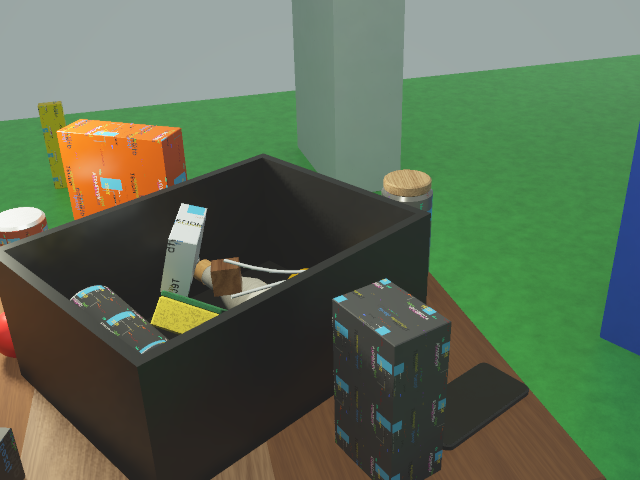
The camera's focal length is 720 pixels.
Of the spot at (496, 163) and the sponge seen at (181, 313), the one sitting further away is the spot at (496, 163).
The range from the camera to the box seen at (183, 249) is 0.80 m.
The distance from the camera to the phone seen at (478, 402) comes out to 0.79 m.
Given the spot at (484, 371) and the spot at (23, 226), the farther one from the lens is the spot at (23, 226).
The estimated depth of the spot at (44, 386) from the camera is 0.81 m.
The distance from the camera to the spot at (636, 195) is 2.22 m.
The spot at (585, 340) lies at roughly 2.48 m from the camera.
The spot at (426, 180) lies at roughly 0.99 m from the camera.
